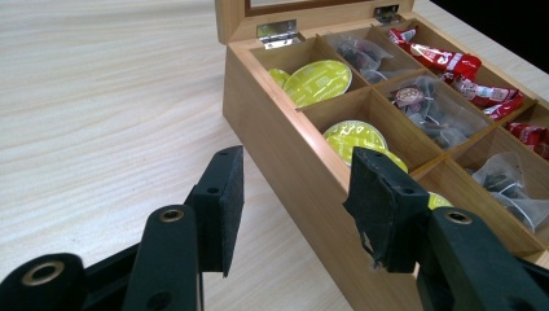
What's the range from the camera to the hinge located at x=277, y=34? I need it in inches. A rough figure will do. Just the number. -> 9
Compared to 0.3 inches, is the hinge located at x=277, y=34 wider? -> yes
